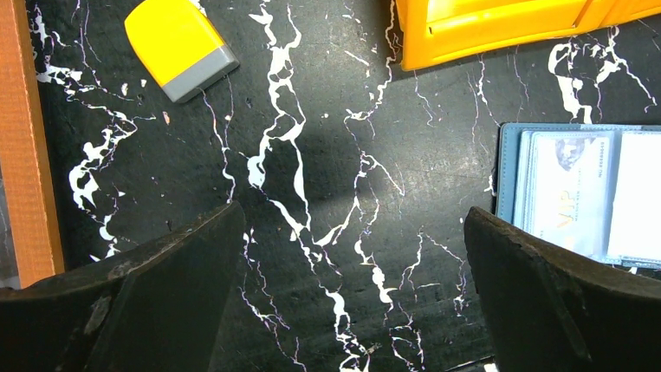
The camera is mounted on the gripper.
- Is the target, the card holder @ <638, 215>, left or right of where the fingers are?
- Aligning the TCP with the card holder @ <638, 215> requires a shift to the right.
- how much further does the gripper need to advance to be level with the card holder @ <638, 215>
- The along-axis distance from the fingertips to the card holder @ <638, 215> works out to 5.9 centimeters.
